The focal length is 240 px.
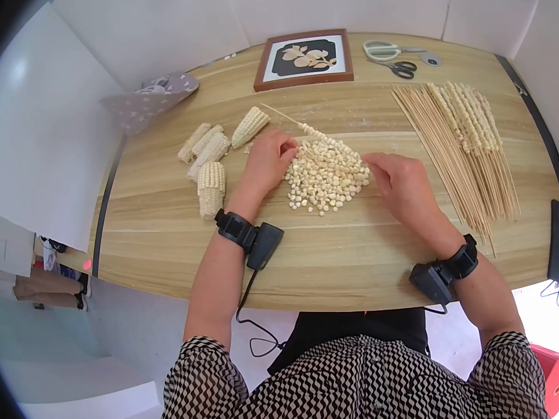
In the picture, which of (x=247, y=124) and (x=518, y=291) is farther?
(x=518, y=291)

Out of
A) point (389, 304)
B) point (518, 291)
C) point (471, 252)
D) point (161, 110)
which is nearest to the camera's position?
point (471, 252)

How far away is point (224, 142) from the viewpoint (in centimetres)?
43.6

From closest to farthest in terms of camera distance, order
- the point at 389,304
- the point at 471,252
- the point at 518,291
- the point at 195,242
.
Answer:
the point at 471,252, the point at 389,304, the point at 195,242, the point at 518,291

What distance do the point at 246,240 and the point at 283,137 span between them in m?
0.168

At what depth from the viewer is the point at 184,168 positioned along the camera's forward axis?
491 millimetres

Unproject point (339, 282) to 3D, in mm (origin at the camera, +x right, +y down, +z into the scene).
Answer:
(83, 105, 319)

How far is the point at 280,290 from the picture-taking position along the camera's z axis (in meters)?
0.342

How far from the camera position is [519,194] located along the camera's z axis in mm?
258

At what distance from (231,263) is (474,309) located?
1.142ft

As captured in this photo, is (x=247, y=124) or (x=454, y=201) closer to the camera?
(x=454, y=201)

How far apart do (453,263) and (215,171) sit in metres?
0.390

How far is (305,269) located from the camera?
0.338 m

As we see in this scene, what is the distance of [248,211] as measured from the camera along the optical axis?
1.102 feet

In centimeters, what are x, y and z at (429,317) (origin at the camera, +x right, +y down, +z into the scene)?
(66.5, 50.4, 83.3)

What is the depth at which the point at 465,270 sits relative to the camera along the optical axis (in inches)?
8.40

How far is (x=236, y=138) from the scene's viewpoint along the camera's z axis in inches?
16.82

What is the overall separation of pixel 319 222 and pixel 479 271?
0.244m

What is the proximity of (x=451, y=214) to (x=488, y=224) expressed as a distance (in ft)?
0.244

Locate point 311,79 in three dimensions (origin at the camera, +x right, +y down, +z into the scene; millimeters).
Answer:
(58, -283, 456)

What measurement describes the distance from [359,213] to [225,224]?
199mm

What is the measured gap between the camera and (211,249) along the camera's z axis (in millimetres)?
330
